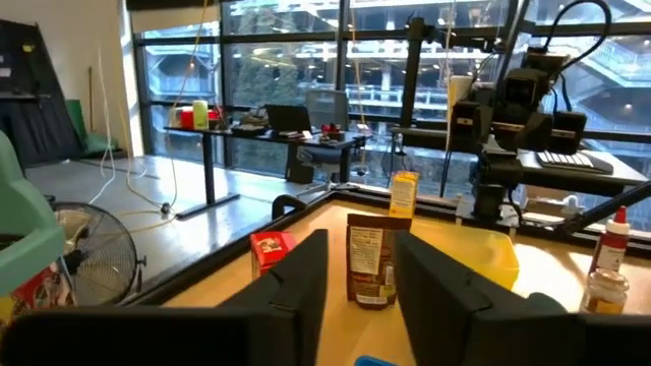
[INFO] the red carton at pixel (272, 244) vertical misalignment, end effector frame: down 10 cm
[INFO] the brown packet at pixel (371, 230) forward distance from tips along the approach axis: 27 cm
[INFO] the red carton at pixel (272, 244) forward distance from tips along the approach axis: 18 cm
